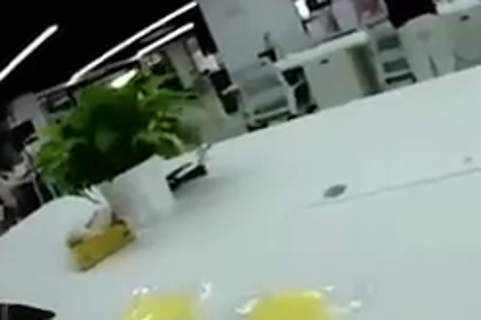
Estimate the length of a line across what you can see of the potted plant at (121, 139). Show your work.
Physical size ≈ 27.5 cm
Endpoints: (97, 192), (150, 79)
Size in pixels = √((150 − 97)² + (192 − 79)²) = 125 px
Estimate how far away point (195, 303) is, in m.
0.50
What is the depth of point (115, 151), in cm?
83.1
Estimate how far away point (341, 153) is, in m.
0.79
